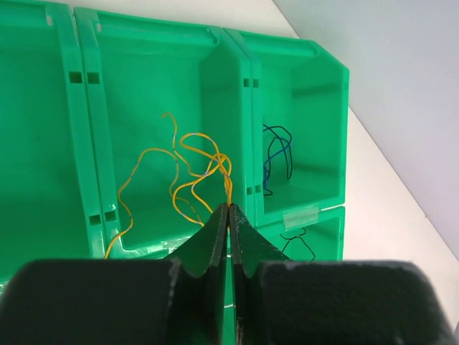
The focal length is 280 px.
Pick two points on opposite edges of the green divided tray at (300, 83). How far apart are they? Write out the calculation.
True size ≈ 17.4 cm
Opposite edges: (285, 38), (310, 207)
Apparent size = sqrt((310 - 285)^2 + (207 - 38)^2) = 171 px
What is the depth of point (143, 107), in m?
0.258
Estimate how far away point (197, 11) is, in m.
0.274
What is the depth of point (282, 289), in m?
0.031
